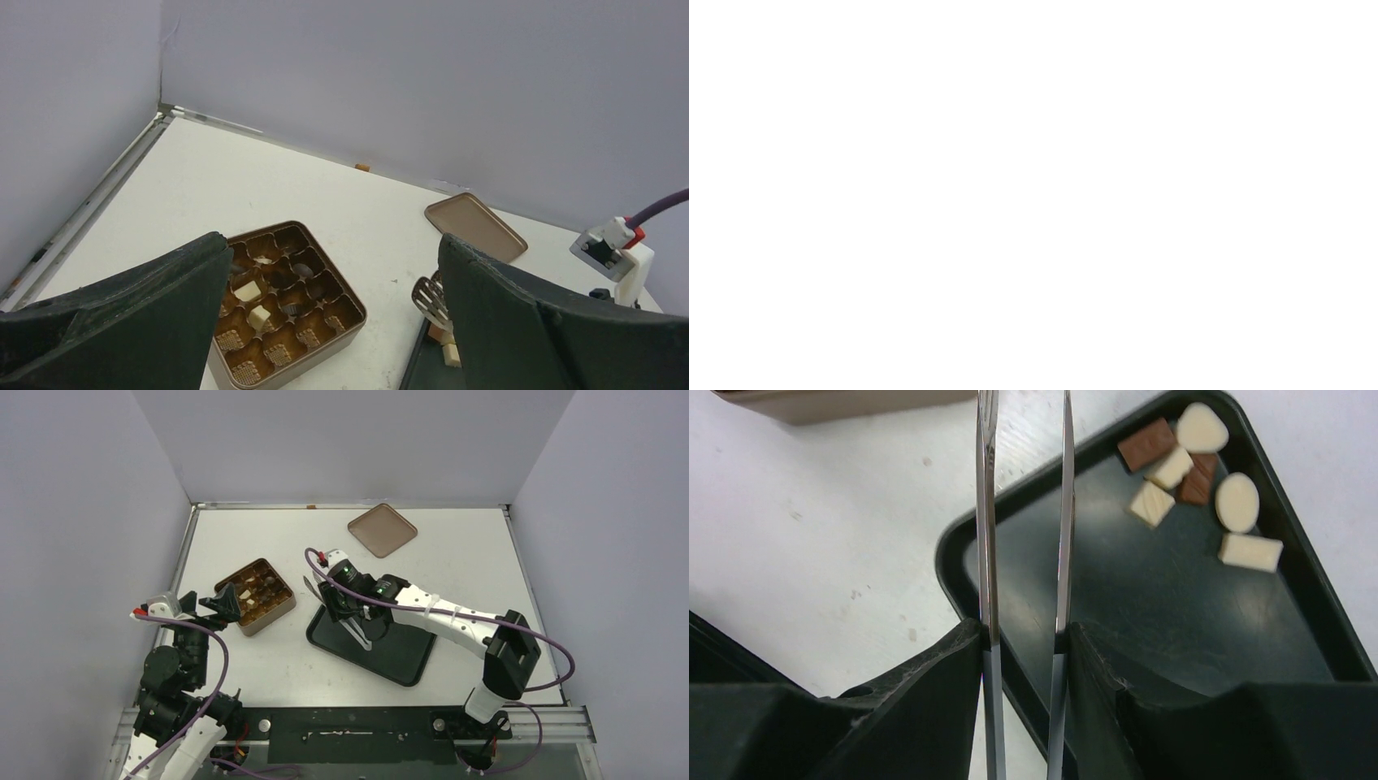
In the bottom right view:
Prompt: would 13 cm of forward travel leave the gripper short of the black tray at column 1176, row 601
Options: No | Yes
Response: No

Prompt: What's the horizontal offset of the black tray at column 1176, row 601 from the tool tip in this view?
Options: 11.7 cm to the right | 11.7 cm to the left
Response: 11.7 cm to the right

